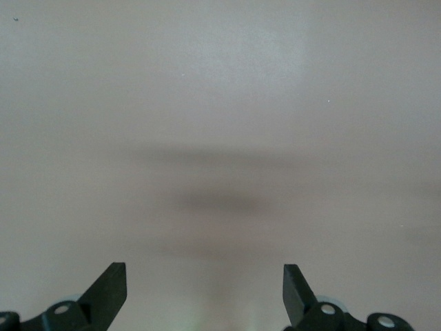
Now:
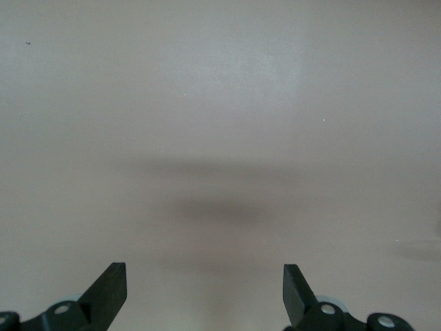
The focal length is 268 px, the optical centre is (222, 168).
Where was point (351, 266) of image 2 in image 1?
[355, 252]
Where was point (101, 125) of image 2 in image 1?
[96, 108]
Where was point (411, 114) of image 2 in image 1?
[422, 94]
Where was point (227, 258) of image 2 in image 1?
[227, 244]
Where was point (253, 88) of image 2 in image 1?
[254, 67]
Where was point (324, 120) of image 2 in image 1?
[329, 101]
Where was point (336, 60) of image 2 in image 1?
[343, 36]
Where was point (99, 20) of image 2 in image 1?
out of view
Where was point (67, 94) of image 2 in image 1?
[60, 75]
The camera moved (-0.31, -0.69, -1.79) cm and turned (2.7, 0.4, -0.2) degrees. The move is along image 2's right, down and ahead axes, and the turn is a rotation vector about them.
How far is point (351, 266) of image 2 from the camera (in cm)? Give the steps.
Match in image 1: (355, 252)
Lens distortion: small
Without the rotation = (355, 252) rotated by (-2.7, -0.4, 0.2) degrees = (354, 266)
Parallax in x = 354 − 351 = 3 px, too small to triangulate
Depth by eye ≈ 58.6 cm
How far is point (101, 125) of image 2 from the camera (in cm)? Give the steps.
Match in image 1: (96, 108)
Lens distortion: small
Without the rotation = (96, 108) rotated by (-2.7, -0.4, 0.2) degrees = (95, 121)
Parallax in x = 95 − 101 = -6 px, too small to triangulate
Depth by eye ≈ 53.3 cm
